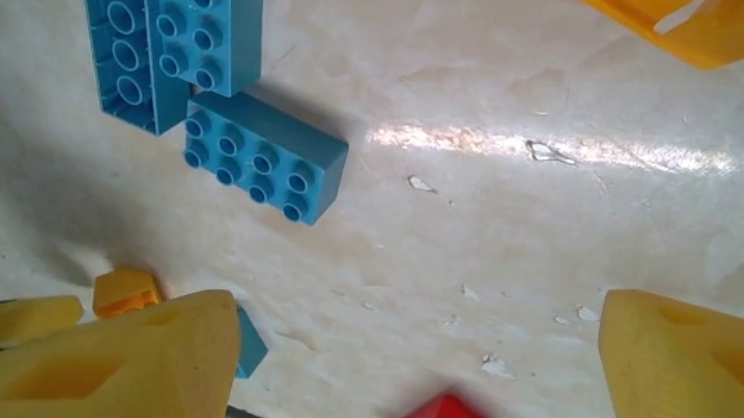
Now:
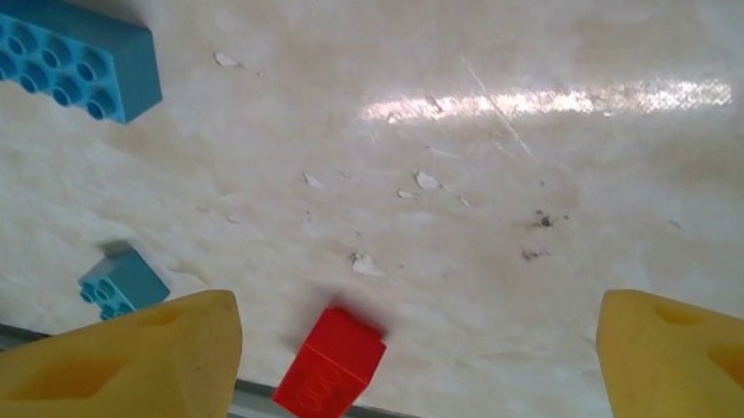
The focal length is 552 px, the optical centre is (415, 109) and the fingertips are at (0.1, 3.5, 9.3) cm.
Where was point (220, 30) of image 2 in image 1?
[423, 160]
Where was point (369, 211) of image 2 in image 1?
[519, 327]
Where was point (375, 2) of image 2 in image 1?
[594, 174]
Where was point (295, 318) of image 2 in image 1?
[401, 396]
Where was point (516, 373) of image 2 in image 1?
out of view
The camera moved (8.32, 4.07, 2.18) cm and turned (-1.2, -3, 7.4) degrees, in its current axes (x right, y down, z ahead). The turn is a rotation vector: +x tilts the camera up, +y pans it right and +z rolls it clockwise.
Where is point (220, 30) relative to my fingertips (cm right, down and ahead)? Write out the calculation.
Same point in image 1: (423, 160)
Lens distortion: small
Without the rotation = (423, 160) rotated by (1.2, 3, -7.4) degrees = (458, 145)
Parallax in x = 458 - 220 = 238 px
Pixels from centre = 458 - 415 = 43 px
Depth = (focal length · move right - pixels from centre · move ahead) / parallax = (552 · 8.32 - 43 · 2.18) / 238 = (4592.64 - 93.74) / 238 = 4498.9 / 238 = 18.9 cm
Right of the camera = (x - centre x) · depth / focal length = (220 - 415) · 18.9 / 552 = -6.7 cm
Down from the camera = (y - centre y) · depth / focal length = (30 - 109) · 18.9 / 552 = -2.7 cm
Offset = (right, down, depth) - fingertips = (-6.7, -2.7, 18.9) - (0.1, 3.5, 9.3) = (-6.8, -6.2, 9.6) cm
Between the fingers? no
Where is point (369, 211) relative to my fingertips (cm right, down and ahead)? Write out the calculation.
Same point in image 1: (519, 327)
Lens distortion: small
Without the rotation = (519, 327) rotated by (1.2, 3, -7.4) degrees = (575, 299)
Parallax in x = 575 - 369 = 206 px
Pixels from centre = 575 - 415 = 160 px
Depth = (focal length · move right - pixels from centre · move ahead) / parallax = (552 · 8.32 - 160 · 2.18) / 206 = (4592.64 - 348.8) / 206 = 4243.84 / 206 = 20.6 cm
Right of the camera = (x - centre x) · depth / focal length = (369 - 415) · 20.6 / 552 = -1.7 cm
Down from the camera = (y - centre y) · depth / focal length = (211 - 109) · 20.6 / 552 = 3.8 cm
Offset = (right, down, depth) - fingertips = (-1.7, 3.8, 20.6) - (0.1, 3.5, 9.3) = (-1.8, 0.3, 11.3) cm
Between the fingers? no
